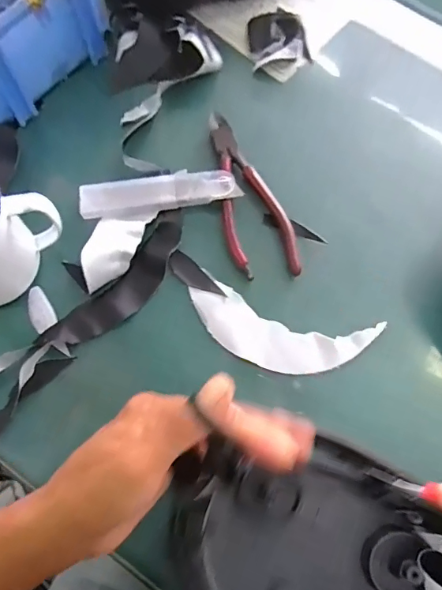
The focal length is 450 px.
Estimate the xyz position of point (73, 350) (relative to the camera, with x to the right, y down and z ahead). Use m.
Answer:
(-0.117, 0.046, 0.356)

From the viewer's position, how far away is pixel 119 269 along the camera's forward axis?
14.65 inches

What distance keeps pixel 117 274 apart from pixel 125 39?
0.748 feet

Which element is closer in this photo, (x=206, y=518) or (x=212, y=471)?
(x=212, y=471)

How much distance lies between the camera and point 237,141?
42.0 cm

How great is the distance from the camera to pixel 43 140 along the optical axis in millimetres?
443

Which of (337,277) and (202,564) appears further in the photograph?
(337,277)

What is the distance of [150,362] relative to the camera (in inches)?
13.97

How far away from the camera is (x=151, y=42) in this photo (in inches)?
17.99

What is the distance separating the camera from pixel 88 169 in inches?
17.49

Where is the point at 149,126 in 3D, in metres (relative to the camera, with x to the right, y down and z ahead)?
(-0.063, -0.142, 0.440)

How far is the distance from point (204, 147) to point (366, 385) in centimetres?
26.0

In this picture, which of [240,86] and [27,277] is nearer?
[27,277]

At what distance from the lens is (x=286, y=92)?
451mm

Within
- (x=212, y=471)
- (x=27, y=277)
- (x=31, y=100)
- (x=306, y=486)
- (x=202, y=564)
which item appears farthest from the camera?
(x=31, y=100)

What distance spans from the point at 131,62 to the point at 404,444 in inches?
15.96

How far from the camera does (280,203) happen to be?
1.307 feet

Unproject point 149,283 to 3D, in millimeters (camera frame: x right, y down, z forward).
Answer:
(-57, -5, 374)

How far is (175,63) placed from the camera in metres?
0.46

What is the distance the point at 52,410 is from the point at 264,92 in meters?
0.33

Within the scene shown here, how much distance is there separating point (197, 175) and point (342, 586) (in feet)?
1.06

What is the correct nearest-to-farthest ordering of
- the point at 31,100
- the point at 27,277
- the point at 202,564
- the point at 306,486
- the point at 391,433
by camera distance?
the point at 202,564
the point at 306,486
the point at 391,433
the point at 27,277
the point at 31,100

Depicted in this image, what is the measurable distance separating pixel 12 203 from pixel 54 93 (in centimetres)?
16.1
